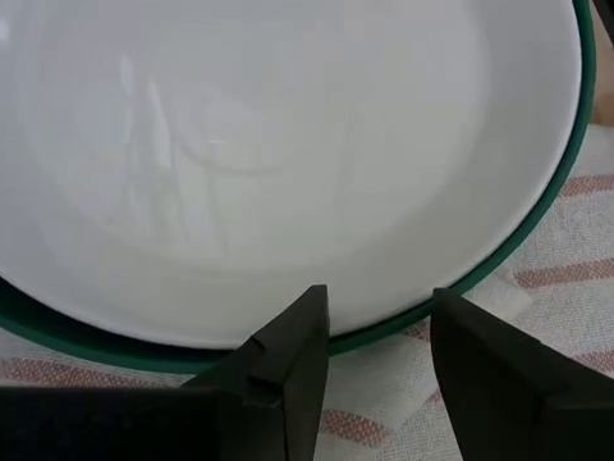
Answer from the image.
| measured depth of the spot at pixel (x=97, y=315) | 122 millimetres |
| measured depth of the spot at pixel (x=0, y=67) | 161 millimetres |
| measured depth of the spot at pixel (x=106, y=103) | 163 millimetres |
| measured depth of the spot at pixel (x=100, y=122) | 161 millimetres |
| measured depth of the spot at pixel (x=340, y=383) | 133 millimetres |
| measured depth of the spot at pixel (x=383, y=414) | 131 millimetres |
